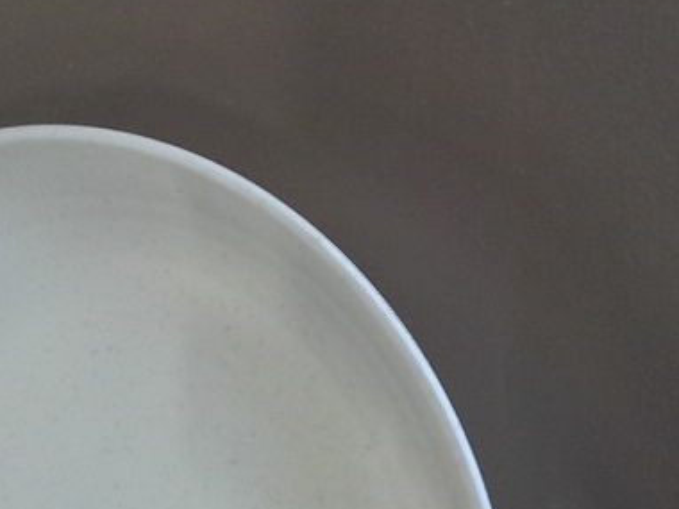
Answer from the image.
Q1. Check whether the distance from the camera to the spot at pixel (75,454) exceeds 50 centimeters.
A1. no

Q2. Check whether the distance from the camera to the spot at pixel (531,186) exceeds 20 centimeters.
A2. no

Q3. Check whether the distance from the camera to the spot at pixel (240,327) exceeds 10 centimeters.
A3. yes

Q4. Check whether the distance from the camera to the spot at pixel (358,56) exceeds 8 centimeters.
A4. yes

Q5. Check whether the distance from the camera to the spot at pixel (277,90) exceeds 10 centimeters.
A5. yes

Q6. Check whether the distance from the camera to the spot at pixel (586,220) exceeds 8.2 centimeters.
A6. yes

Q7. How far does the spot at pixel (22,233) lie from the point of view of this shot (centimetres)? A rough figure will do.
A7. 20 centimeters

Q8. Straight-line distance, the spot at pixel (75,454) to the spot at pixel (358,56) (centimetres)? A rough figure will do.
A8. 12 centimeters

